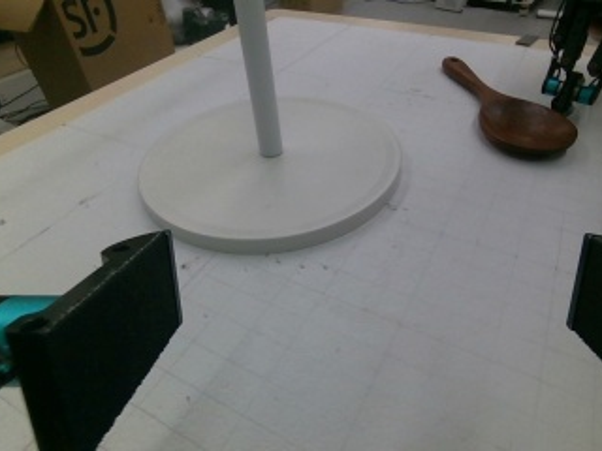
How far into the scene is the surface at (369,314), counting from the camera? approx. 218 mm
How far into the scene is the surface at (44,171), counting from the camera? approx. 356 mm
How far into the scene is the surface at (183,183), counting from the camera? approx. 307 mm
